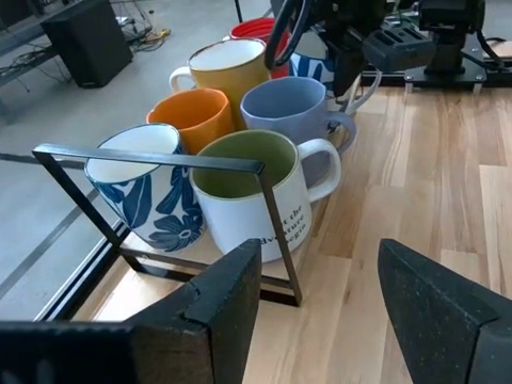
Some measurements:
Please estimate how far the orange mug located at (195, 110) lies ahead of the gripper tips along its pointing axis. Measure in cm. Around 30.3 centimetres.
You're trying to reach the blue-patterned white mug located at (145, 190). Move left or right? Left.
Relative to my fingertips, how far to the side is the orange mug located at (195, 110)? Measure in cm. 12.2 centimetres left.
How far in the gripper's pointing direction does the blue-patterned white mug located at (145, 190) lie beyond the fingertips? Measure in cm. Around 16.8 centimetres.
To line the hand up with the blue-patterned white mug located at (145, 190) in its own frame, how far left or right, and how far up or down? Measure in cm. 13.1 centimetres left, then 3.7 centimetres down.
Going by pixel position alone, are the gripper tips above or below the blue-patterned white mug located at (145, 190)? Below.
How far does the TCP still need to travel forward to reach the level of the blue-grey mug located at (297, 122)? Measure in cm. Around 23.6 centimetres.
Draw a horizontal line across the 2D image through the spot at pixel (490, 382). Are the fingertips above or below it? Above.
